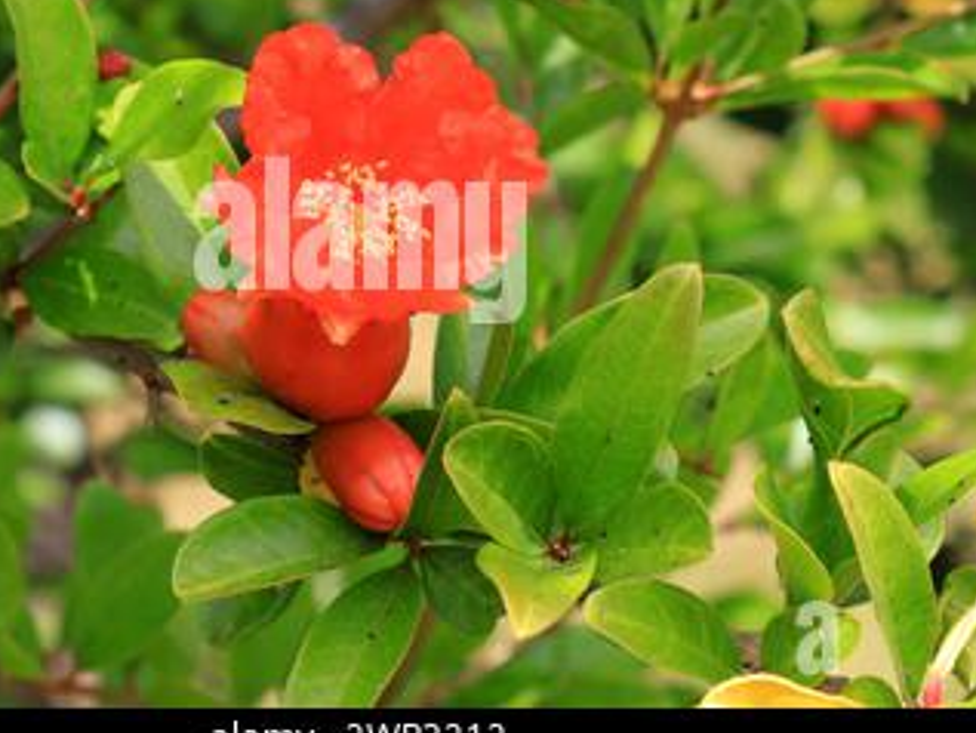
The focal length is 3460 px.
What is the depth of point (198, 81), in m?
0.453
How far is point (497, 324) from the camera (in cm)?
44.1
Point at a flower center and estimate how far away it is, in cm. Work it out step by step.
Pixel: (364, 210)
Edge pixels: (300, 189), (429, 232)
Span in the image = √((429 − 300)² + (232 − 189)²) = 136 px
True span ≈ 1.7 cm
Depth = focal length × true span / span in the image = 3460 × 1.7 / 136 = 43.2 cm
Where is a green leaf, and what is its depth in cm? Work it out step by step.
Pixel: (626, 395)
Edge pixels: (571, 525), (685, 266)
Span in the image = √((685 − 571)² + (525 − 266)²) = 283 px
True span ≈ 3.5 cm
Depth = focal length × true span / span in the image = 3460 × 3.5 / 283 = 42.8 cm
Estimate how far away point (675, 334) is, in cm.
41.9
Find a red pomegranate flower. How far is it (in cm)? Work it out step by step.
Pixel: (374, 177)
Edge pixels: (217, 183), (546, 170)
Span in the image = √((546 − 217)² + (183 − 170)²) = 329 px
True span ≈ 4.2 cm
Depth = focal length × true span / span in the image = 3460 × 4.2 / 329 = 44.2 cm
